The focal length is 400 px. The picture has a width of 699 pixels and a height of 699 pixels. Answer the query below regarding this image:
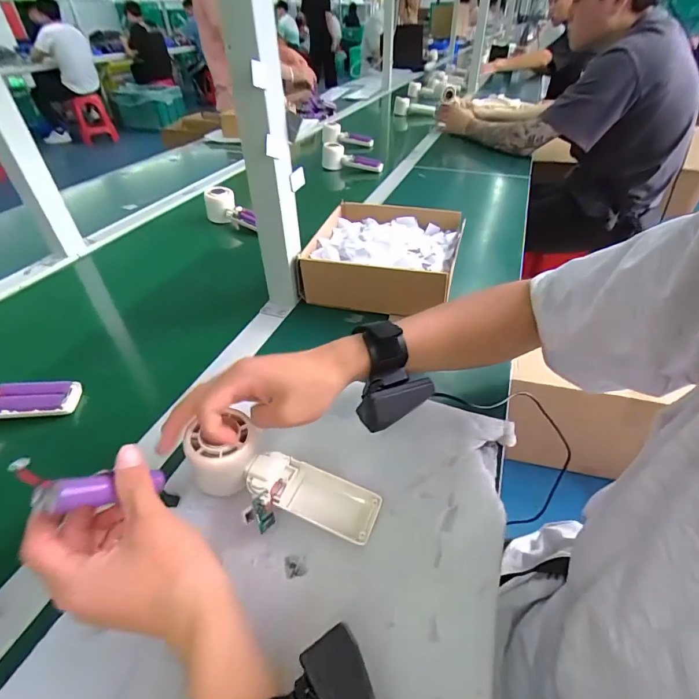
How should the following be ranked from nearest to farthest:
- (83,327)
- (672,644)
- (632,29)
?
1. (672,644)
2. (83,327)
3. (632,29)

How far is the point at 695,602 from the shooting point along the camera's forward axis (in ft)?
0.653

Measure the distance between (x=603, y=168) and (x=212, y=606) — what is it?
142.1 centimetres

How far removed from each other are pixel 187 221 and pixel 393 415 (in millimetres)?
666

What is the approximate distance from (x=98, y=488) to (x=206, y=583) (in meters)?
0.089

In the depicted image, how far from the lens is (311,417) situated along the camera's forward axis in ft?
1.000

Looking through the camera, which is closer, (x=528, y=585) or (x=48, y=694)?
(x=48, y=694)

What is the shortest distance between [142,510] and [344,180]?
1009 mm

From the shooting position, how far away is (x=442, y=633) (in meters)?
0.261

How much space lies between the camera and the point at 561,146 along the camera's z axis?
1349mm

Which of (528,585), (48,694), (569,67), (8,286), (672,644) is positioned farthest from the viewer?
(569,67)

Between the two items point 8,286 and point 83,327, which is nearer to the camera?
point 8,286

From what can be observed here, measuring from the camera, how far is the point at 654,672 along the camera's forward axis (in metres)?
0.205

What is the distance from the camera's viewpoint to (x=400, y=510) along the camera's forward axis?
1.068ft

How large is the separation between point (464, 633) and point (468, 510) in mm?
86

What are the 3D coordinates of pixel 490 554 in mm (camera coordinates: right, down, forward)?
(106, 154, 297)

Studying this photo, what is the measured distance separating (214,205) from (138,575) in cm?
70.6

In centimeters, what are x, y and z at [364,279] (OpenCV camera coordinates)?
(2.0, -9.1, 51.2)

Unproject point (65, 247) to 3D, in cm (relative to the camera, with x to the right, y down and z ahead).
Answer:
(-49.8, -17.8, 69.3)

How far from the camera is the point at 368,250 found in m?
0.541

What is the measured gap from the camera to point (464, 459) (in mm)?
359

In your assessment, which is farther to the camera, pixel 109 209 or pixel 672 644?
pixel 109 209

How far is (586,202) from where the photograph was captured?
4.191 ft
